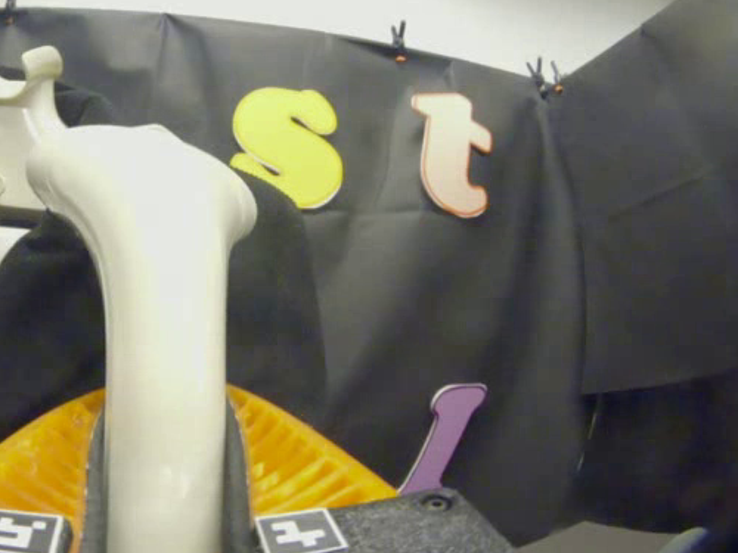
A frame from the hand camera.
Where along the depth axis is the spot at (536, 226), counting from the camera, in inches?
37.5
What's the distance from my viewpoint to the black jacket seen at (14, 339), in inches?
6.6
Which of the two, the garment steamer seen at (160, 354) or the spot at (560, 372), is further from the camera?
spot at (560, 372)
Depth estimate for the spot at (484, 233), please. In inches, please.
35.0
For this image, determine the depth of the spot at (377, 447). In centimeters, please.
75.2
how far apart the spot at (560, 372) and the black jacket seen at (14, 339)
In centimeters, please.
94.6
